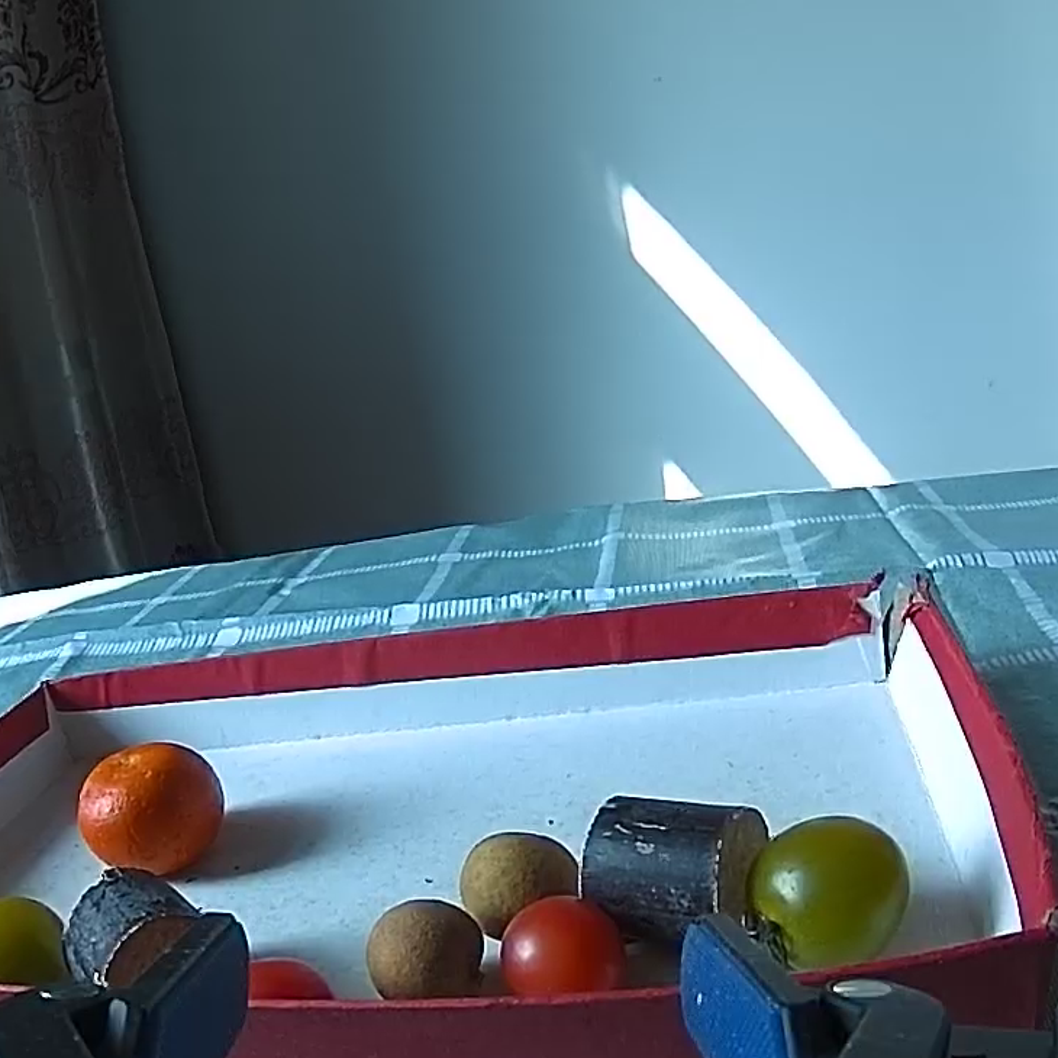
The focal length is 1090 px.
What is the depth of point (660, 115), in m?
0.99
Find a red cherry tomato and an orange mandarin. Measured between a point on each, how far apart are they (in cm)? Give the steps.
Red cherry tomato: at (563, 947), depth ≈ 22.1 cm
Orange mandarin: at (150, 809), depth ≈ 30.2 cm
Offset in the image plane ≈ 11.3 cm
Depth offset = 30.2 − 22.1 = 8.1 cm
Distance = √(offset in the image plane² + depth offset²) = √(11.3² + 8.1²) = 13.9 cm
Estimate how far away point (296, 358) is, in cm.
127.8
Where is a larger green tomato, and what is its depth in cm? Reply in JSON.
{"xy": [828, 889], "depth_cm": 21.1}
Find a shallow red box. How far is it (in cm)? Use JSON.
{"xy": [625, 1052], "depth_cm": 18.8}
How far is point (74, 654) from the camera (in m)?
0.54
